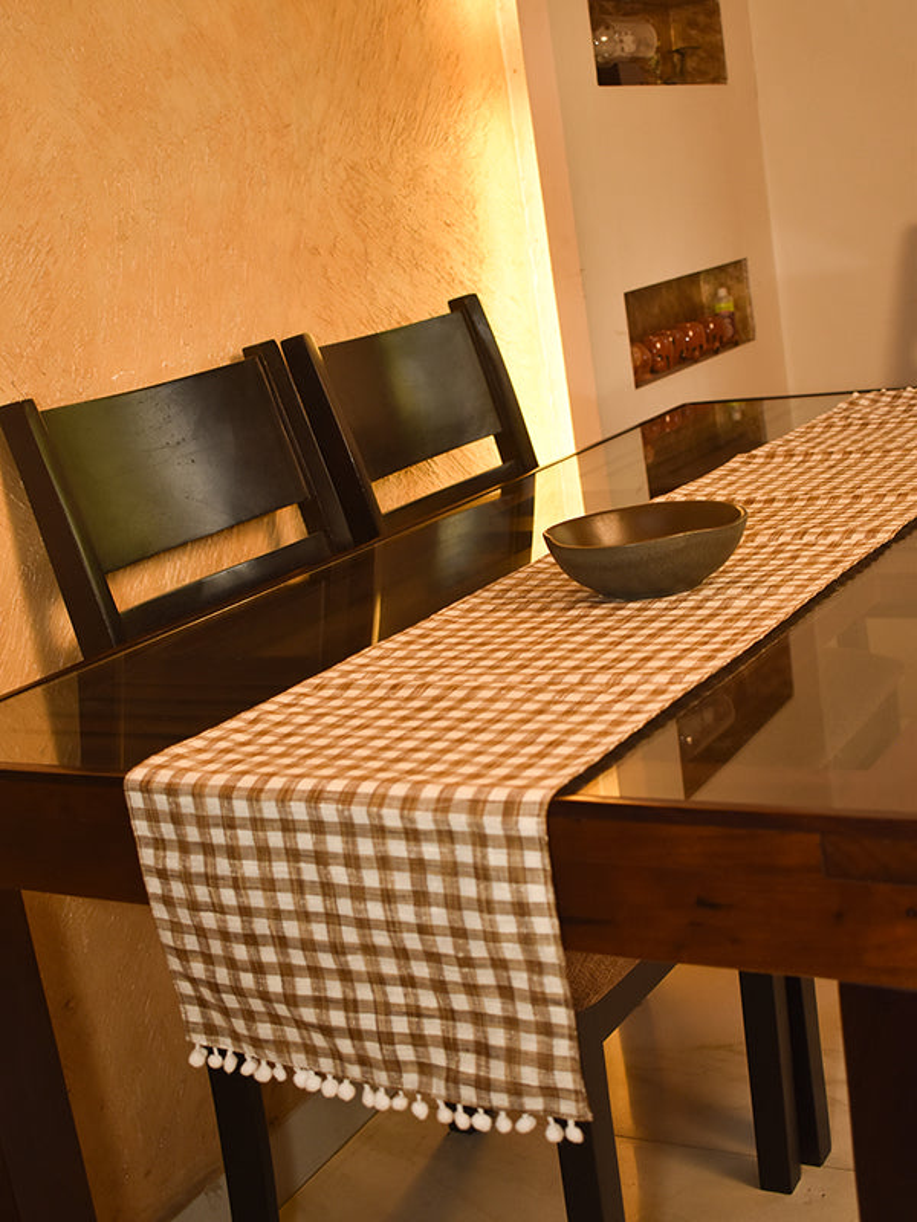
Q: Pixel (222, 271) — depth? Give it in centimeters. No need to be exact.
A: 320 cm or so.
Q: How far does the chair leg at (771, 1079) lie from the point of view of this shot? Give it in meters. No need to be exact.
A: 2.77 m from the camera.
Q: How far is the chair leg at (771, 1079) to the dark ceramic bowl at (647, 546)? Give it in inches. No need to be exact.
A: Somewhere around 32 in.
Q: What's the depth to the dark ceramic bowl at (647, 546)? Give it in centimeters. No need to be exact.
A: Around 234 cm.
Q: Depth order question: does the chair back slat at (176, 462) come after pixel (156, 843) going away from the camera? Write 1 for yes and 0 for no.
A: 1
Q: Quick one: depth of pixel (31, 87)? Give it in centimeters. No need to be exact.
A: About 284 cm from the camera.
